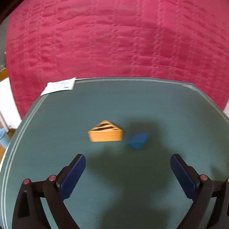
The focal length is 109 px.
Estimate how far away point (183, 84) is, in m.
0.51
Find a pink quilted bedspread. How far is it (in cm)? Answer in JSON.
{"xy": [124, 38], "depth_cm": 37.5}
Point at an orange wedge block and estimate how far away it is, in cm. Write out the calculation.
Pixel: (106, 133)
Endpoints: (88, 131), (122, 130)
Span in the image = √((122 - 88)² + (131 - 130)²) = 34 px
Real span ≈ 6.4 cm
Distance from the camera = focal length · real span / span in the image = 109 · 6.4 / 34 = 20.5 cm
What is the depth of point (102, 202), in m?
0.13
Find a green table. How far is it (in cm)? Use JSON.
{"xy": [145, 98], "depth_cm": 34.9}
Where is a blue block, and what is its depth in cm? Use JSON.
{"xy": [138, 141], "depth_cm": 19.9}
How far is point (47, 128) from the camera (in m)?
0.22
